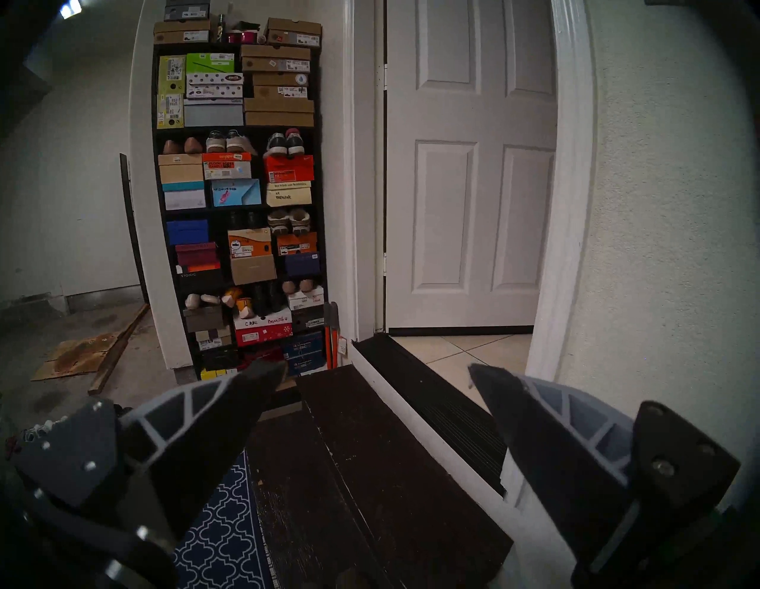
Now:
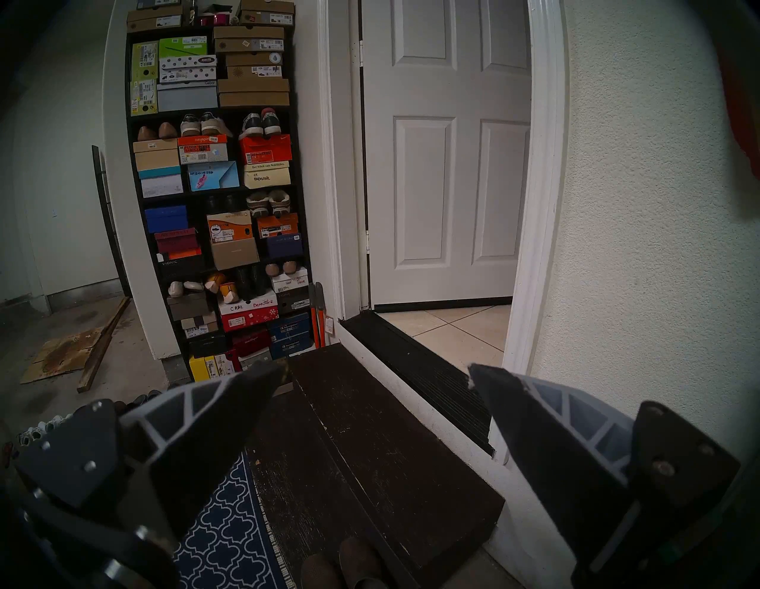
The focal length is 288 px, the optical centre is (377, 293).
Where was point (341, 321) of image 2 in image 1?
[354, 342]
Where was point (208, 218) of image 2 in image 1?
[229, 233]
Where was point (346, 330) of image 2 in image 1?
[359, 352]
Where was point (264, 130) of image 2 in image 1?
[288, 150]
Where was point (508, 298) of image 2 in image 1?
[529, 327]
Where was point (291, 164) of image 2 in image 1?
[313, 184]
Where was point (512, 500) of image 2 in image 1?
[520, 542]
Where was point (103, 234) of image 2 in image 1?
[127, 241]
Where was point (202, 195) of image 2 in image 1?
[224, 211]
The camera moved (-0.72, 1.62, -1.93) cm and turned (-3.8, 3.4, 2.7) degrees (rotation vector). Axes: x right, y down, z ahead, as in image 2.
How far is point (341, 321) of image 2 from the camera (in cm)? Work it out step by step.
Same point in image 1: (354, 342)
Lens distortion: small
Without the rotation = (354, 342) rotated by (3.8, -3.4, -2.7) degrees = (339, 324)
Parallax in y = 324 - 321 = 3 px, too small to triangulate
Depth by eye ≈ 132.7 cm
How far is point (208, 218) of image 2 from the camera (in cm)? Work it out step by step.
Same point in image 1: (229, 233)
Lens distortion: too large to triangulate
Depth by eye ≈ 119.9 cm
